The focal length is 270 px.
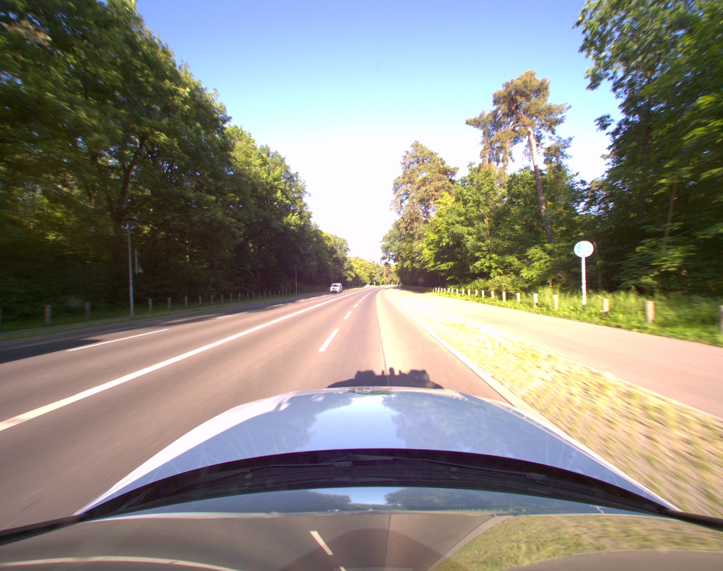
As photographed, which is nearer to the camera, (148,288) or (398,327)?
(398,327)

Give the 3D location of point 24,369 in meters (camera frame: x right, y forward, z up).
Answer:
(-6.35, 5.01, -1.57)

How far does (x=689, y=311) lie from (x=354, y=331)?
9.31 meters

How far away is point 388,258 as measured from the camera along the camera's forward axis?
72592mm

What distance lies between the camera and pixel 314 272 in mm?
61880

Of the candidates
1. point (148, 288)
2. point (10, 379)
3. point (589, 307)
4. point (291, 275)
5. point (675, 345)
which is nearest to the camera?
point (10, 379)

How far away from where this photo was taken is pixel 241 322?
436 inches

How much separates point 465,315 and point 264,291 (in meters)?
35.0

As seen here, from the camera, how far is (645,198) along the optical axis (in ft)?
49.3

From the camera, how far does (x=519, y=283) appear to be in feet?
55.6

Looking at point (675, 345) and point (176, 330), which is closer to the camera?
point (675, 345)

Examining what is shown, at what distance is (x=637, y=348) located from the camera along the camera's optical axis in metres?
5.85

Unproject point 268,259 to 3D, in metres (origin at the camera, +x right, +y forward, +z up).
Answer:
(-13.05, 36.07, 3.17)

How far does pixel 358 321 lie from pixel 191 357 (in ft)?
20.9

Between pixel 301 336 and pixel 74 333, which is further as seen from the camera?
pixel 74 333

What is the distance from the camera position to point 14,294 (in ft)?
42.9

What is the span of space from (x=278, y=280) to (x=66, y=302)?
29.6 metres

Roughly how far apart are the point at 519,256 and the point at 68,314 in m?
28.5

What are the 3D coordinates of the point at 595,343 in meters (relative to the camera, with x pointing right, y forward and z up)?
(5.40, 6.38, -1.39)

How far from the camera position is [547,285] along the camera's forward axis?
17.0 meters

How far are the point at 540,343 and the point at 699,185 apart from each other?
9.78 metres

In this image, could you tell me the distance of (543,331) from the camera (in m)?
8.12

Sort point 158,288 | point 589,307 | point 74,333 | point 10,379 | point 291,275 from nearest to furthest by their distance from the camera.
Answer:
point 10,379
point 74,333
point 589,307
point 158,288
point 291,275
